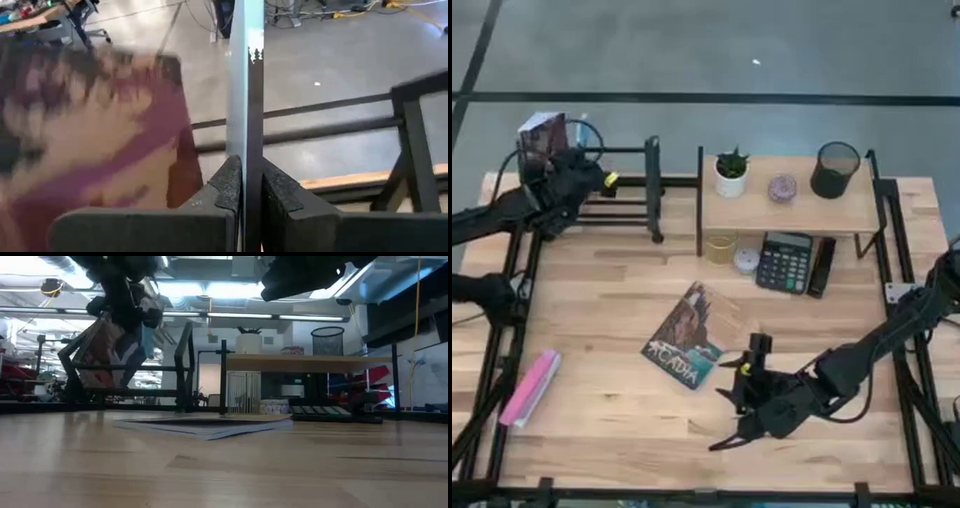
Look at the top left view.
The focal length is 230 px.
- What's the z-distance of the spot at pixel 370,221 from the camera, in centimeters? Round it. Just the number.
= 3
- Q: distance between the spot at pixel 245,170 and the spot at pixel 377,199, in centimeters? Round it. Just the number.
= 29
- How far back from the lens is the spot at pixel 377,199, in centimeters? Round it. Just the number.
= 29
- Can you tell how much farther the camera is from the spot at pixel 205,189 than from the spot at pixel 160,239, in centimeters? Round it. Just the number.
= 3
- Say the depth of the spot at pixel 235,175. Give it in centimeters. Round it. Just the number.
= 8
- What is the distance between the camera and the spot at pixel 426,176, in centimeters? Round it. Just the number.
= 23
